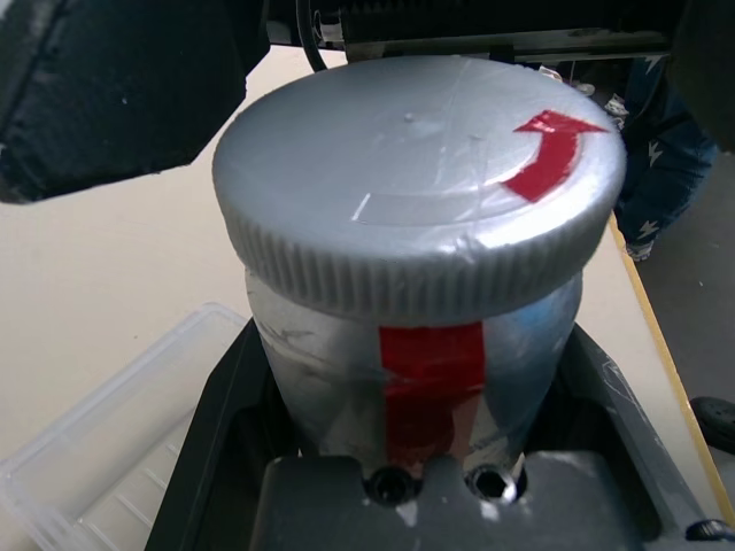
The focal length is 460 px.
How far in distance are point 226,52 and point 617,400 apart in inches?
3.61

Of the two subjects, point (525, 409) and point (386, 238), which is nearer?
point (386, 238)

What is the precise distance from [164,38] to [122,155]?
0.061ft

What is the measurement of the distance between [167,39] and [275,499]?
0.226 feet

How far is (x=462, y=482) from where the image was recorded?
5.9 centimetres

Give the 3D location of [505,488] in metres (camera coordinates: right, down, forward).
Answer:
(0.018, 0.028, 0.060)

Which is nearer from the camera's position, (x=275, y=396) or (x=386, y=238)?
(x=386, y=238)

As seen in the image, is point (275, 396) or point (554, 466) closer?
point (554, 466)

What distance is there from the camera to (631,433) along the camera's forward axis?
0.237 ft

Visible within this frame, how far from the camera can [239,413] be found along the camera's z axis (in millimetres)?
80

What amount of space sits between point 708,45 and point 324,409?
0.08 meters

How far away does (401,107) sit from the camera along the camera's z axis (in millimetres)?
73

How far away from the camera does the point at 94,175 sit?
6.4 cm

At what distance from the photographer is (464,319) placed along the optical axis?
59mm

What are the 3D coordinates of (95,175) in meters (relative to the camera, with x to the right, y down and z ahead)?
(-0.039, -0.015, 0.064)

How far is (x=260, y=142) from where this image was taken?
0.07 metres

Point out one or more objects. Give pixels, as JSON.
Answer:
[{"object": "box", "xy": [126, 436]}]

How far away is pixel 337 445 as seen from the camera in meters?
0.08
